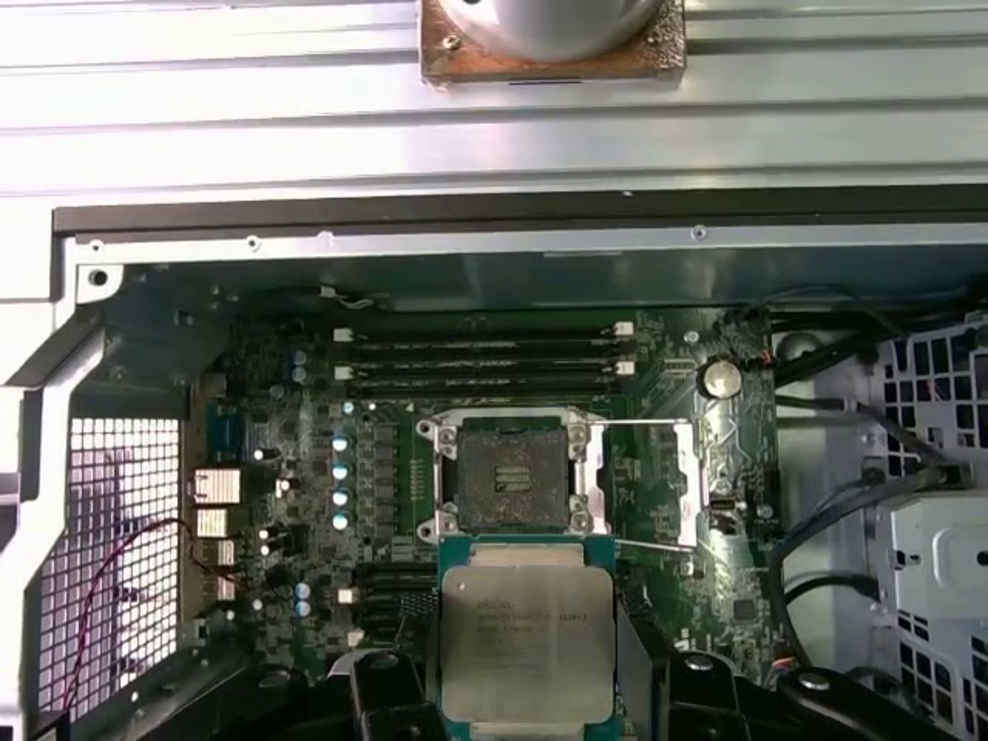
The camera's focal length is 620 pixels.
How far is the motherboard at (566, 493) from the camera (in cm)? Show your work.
Actual size ~ 27.8 cm
Opposite edges: (260, 491), (778, 495)
Size in pixels = sqrt((778 - 260)**2 + (495 - 491)**2) = 518 px
Depth = focal length * actual size / size in pixels = 620 * 27.8 / 518 = 33.3 cm
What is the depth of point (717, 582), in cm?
32.4
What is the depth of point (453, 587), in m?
0.156
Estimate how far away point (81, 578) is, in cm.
22.8
